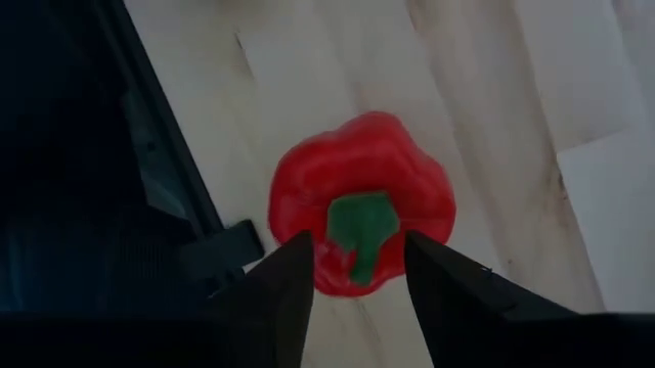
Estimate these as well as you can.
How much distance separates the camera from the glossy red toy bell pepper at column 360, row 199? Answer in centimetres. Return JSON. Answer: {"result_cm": 11.5}
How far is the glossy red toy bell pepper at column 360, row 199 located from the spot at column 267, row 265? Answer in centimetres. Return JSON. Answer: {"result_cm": 4.7}
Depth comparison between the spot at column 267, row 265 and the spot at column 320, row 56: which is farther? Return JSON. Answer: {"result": "spot at column 320, row 56"}
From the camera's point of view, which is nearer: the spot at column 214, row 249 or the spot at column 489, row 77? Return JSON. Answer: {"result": "spot at column 489, row 77"}
